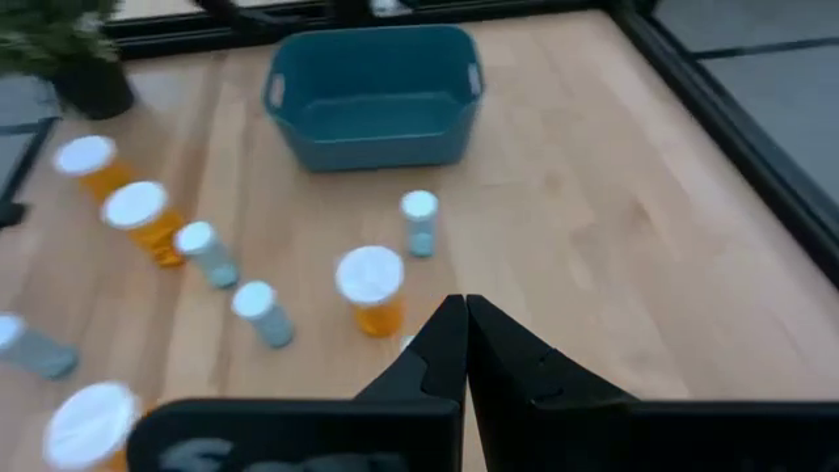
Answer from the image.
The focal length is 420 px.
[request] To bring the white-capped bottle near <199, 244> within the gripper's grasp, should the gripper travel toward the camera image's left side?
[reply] Yes
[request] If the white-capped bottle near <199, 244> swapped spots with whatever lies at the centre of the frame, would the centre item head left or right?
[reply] Left
